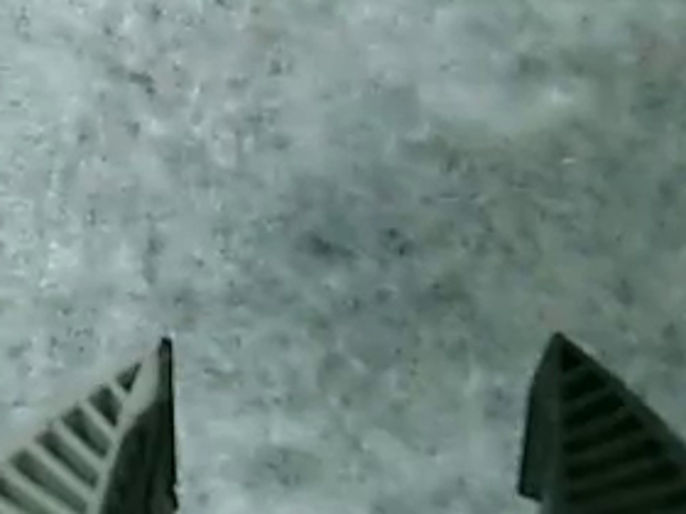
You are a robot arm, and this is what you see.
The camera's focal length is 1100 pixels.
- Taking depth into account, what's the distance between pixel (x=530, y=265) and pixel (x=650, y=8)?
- Roughly 3.9 cm.
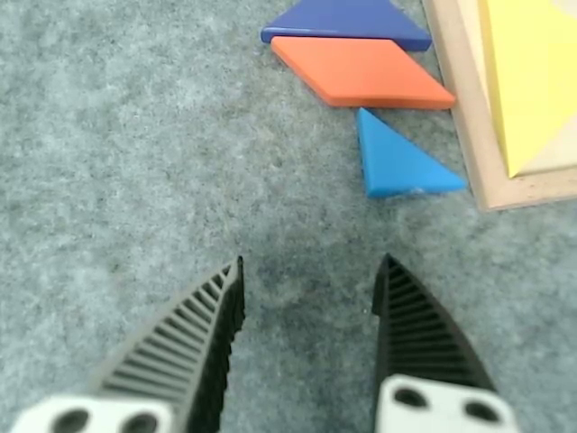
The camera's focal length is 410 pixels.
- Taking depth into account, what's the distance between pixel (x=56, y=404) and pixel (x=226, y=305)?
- Roughly 4.5 cm.
